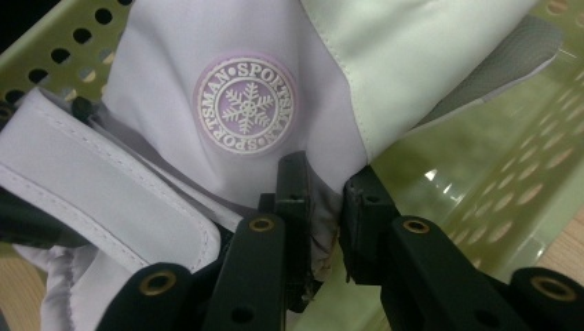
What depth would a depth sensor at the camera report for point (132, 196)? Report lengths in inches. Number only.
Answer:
3.5
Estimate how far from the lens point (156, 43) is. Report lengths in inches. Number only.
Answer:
3.5
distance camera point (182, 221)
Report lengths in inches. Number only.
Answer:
3.4
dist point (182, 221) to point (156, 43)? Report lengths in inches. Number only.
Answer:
2.1
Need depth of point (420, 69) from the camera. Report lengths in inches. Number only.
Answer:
3.5
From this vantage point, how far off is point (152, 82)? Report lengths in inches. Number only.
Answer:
3.6
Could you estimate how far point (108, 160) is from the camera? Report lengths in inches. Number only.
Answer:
3.5
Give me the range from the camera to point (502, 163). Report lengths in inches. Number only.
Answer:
6.1
